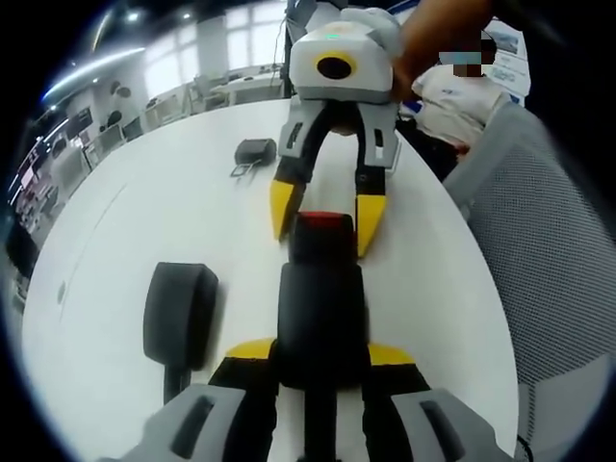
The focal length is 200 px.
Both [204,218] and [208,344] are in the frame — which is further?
[204,218]

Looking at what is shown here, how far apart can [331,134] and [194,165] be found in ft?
0.784

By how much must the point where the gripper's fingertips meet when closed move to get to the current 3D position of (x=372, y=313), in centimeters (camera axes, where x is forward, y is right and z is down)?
(2.2, 3.6, -1.3)

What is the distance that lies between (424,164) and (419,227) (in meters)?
0.166

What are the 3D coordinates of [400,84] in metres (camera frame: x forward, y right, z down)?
(0.131, 0.077, -0.152)

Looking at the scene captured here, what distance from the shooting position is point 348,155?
10.84 inches

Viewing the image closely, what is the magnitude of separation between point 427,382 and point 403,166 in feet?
0.906

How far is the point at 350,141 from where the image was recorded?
311 millimetres

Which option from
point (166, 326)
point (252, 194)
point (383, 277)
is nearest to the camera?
point (166, 326)

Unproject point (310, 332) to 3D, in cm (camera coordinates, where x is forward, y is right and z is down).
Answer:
(9.9, -0.3, 4.2)

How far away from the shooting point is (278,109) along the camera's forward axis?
45.2cm

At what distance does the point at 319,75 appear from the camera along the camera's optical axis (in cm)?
11.5

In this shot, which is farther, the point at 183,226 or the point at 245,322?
the point at 183,226

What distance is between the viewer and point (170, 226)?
0.181 m

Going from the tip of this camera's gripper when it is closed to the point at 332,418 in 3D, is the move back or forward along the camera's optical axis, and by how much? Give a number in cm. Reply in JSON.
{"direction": "back", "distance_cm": 4.0}

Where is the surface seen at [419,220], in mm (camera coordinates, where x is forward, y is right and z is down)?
(197, 109, -30)

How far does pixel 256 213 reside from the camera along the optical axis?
0.637 feet

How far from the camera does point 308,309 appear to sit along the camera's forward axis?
10.6 centimetres

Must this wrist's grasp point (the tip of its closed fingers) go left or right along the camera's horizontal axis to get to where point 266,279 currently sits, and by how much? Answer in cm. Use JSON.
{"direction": "left", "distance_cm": 4.2}

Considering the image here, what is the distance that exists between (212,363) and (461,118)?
0.987 meters

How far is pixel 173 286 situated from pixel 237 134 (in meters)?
0.339

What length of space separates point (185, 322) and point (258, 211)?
0.127 metres

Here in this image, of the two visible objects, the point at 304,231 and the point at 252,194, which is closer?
the point at 304,231

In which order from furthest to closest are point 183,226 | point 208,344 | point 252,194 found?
point 252,194 → point 183,226 → point 208,344

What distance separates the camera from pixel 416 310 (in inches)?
5.45

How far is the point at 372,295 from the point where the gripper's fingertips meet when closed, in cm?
5.4

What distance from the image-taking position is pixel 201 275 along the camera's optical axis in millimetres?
121
